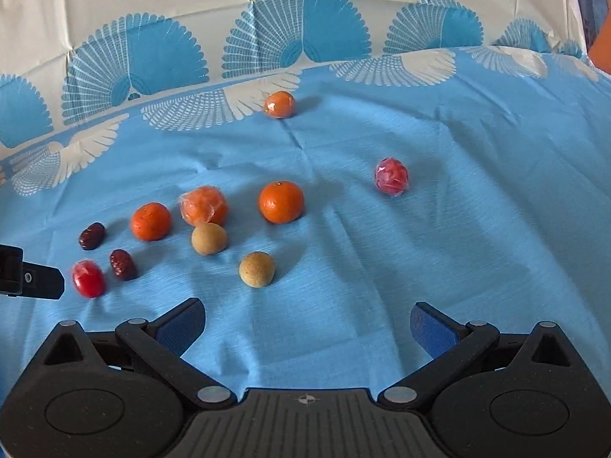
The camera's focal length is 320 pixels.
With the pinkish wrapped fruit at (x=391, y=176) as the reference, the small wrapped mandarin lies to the left in the picture.
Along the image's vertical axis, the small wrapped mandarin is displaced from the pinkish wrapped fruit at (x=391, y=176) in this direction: up.
